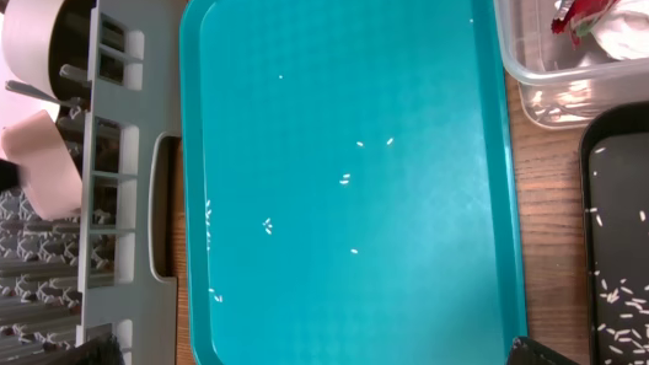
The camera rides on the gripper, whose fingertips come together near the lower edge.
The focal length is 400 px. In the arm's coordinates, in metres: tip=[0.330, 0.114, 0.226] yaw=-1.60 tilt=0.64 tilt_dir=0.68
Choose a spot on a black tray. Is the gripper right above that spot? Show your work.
Black tray: at (648, 167)
Spot straight below the gripper: (448, 269)
Offset right in the image ≈ 0.122 m
Offset up in the image ≈ 0.069 m
Image right, in the arm's axes = (cos(yaw), sin(yaw)) = (cos(-1.60), sin(-1.60)) = (-0.029, -1.000)
Image up, in the arm's axes = (-sin(yaw), cos(yaw)) = (1.000, -0.029)
Move = offset right * image right + offset up * image up = 0.122 * (-0.029, -1.000) + 0.069 * (1.000, -0.029) = (0.065, -0.124) m
New position = tip + move = (0.330, 0.114) + (0.065, -0.124) = (0.395, -0.010) m
Length of the move = sqrt(0.065^2 + (-0.124)^2) = 0.140 m
Lined up (within 0.02 m)? 0.140 >= 0.02, so no
